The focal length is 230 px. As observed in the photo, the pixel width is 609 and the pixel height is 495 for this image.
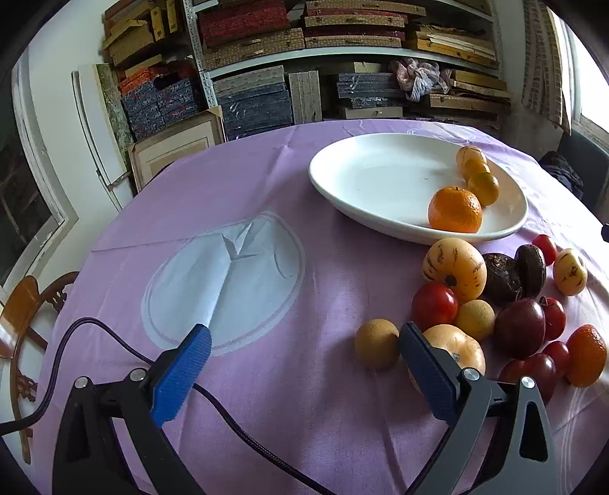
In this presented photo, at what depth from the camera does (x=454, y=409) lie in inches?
2.09

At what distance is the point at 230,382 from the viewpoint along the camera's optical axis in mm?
130

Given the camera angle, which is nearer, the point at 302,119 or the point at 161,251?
the point at 161,251

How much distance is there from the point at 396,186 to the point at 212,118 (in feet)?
3.905

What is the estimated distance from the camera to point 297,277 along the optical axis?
18.5cm

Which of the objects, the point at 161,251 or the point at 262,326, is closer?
the point at 262,326

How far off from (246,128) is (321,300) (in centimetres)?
132.9

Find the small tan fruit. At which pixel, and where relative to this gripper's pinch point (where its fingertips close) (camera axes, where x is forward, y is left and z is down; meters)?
(377, 344), offset (-0.015, -0.039, 0.011)

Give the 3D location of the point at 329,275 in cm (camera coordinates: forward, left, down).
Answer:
(18.1, -1.8, 1.3)

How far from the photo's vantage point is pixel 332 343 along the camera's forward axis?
0.141 meters

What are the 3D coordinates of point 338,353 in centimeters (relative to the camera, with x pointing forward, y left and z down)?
(13.5, -2.0, 5.9)

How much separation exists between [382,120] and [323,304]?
1.968ft

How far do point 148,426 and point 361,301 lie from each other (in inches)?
5.74

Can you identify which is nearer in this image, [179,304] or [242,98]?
[179,304]

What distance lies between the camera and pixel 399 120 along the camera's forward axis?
1.749 ft

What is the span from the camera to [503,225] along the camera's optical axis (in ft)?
0.540

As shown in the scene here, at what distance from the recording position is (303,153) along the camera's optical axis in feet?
1.277

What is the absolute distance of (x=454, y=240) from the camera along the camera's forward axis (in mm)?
128
